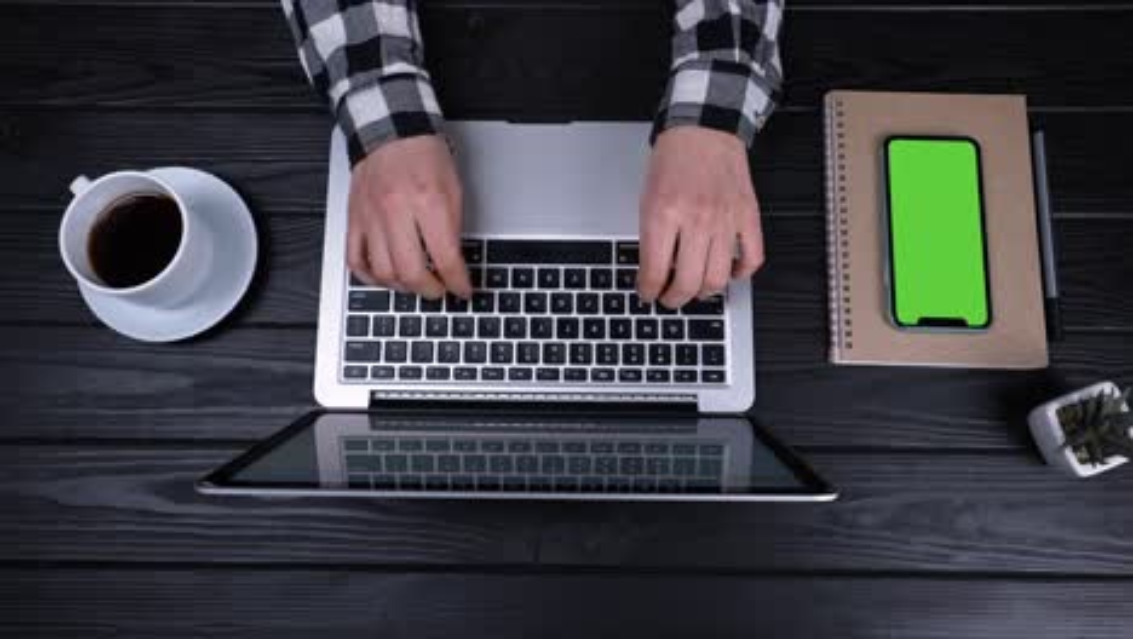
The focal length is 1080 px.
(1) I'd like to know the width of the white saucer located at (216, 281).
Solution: 12.5 cm.
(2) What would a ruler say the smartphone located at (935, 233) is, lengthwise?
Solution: 14.0 cm.
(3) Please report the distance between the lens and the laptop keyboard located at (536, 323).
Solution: 76.7 cm.
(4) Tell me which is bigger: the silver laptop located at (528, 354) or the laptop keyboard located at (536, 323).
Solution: The silver laptop.
